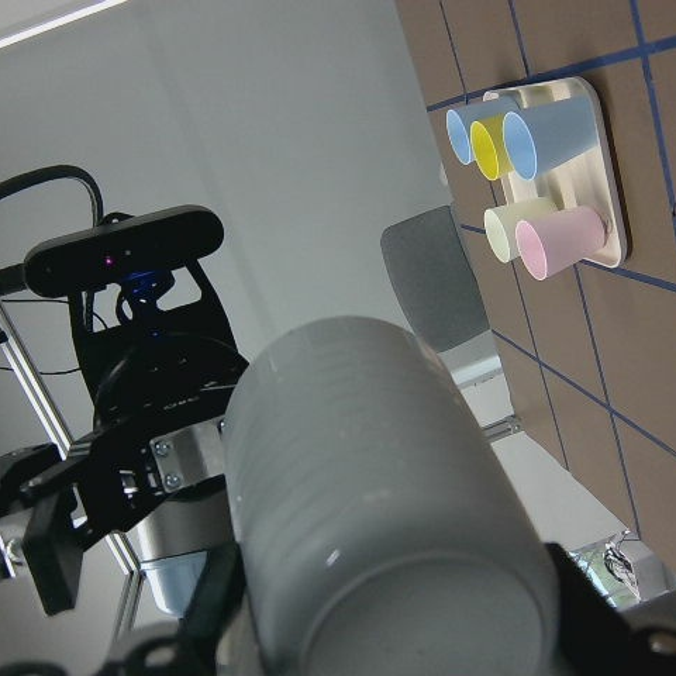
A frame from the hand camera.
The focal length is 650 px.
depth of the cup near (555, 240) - 75.7 centimetres.
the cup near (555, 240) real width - 6.3 centimetres.
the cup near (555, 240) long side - 10.1 centimetres.
